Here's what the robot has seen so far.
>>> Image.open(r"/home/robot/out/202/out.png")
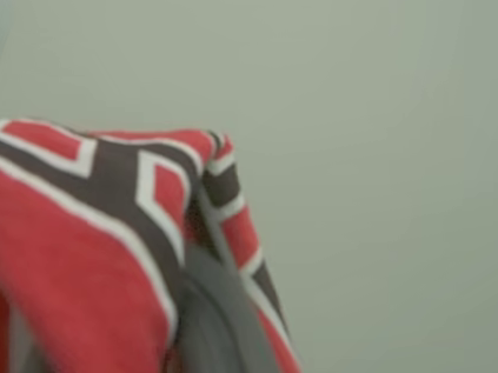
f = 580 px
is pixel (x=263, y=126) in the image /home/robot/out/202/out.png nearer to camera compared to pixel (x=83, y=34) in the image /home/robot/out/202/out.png no
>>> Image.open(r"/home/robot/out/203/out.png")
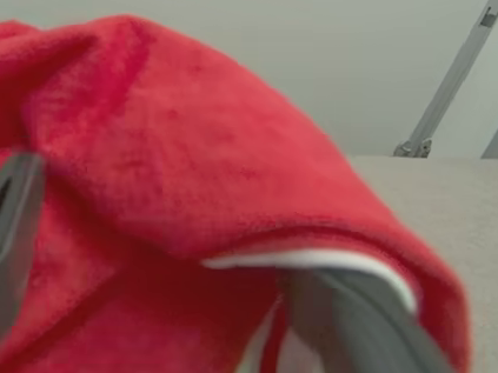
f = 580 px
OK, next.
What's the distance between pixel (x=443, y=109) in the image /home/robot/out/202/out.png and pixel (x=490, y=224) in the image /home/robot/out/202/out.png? approximately 22.2 cm
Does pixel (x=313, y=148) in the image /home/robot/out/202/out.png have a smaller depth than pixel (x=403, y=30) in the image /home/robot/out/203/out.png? yes
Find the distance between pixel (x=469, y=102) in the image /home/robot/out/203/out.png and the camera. approximately 114.2 cm
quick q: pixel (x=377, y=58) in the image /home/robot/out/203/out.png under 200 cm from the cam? yes
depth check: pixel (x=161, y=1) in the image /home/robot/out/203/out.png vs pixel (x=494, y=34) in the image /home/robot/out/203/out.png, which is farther pixel (x=494, y=34) in the image /home/robot/out/203/out.png
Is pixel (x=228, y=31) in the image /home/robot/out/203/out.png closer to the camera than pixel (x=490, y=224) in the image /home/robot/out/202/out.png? yes
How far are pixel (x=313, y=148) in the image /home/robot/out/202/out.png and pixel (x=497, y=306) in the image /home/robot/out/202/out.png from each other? approximately 48.3 cm
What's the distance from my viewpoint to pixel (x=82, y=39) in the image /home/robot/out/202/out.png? approximately 55.2 cm
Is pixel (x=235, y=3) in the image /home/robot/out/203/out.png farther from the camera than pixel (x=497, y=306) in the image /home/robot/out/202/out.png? no
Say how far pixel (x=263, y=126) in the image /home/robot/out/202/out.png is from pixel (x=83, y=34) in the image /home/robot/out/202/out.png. approximately 24.5 cm
